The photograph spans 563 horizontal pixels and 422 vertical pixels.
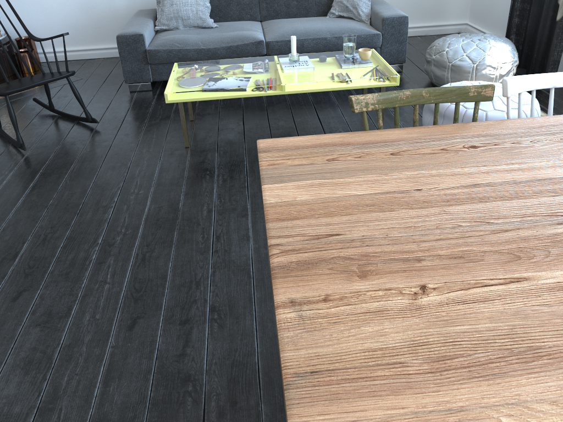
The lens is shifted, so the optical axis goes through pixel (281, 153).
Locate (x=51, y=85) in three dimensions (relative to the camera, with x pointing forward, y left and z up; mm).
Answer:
(4275, 2032, 595)

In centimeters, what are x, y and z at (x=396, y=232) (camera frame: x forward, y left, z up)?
(106, -25, -17)

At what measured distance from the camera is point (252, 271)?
2.05m

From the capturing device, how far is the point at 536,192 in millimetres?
1166

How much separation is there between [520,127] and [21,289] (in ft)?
6.45

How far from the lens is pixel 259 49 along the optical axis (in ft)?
12.9

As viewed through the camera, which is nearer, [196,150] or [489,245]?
[489,245]

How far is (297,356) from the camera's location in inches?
30.6

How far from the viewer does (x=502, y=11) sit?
177 inches

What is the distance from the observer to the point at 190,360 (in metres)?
1.64

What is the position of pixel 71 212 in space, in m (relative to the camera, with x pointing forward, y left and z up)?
(2.47, 1.07, -0.30)

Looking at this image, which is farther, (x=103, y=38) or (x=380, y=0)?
(x=103, y=38)

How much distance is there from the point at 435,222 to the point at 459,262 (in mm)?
137

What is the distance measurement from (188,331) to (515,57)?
120 inches

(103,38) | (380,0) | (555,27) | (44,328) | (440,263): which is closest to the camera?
(440,263)

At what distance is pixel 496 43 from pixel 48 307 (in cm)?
335

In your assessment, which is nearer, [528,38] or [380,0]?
[528,38]

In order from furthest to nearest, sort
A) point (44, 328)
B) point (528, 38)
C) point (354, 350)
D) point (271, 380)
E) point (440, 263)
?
point (528, 38)
point (44, 328)
point (271, 380)
point (440, 263)
point (354, 350)

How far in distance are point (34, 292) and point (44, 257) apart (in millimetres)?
222

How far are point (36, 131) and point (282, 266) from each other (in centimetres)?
300

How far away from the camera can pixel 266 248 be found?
84.5 inches

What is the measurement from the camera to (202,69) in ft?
39.6

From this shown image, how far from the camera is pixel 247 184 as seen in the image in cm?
268
